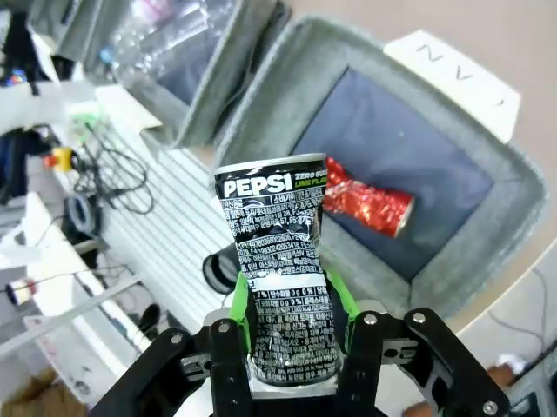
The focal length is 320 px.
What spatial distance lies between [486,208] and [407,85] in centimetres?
15.8

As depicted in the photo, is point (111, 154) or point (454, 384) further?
point (111, 154)

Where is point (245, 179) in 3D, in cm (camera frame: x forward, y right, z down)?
(12.4, -1.3, -1.4)

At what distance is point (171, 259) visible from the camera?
75.8 cm

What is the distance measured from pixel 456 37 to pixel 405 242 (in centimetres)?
24.7

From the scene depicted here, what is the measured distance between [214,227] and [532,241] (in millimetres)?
573

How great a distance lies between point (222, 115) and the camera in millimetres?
383

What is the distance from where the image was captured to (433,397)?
84 millimetres

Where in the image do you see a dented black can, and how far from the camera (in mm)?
(281, 261), 132 mm

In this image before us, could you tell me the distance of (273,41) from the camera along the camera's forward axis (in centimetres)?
36.2

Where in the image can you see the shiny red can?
[369,201]

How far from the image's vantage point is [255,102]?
12.07 inches

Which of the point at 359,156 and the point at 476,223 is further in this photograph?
the point at 359,156

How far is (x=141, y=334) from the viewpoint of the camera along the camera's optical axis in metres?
0.73

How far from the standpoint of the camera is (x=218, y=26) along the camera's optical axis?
0.36m

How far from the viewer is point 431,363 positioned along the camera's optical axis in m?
0.09

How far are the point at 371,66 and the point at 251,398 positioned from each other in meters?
0.33

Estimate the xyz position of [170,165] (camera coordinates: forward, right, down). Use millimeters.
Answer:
(672, -242, -111)

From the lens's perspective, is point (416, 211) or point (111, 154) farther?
point (111, 154)

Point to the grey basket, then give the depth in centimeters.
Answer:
[288, 78], 32.3 centimeters
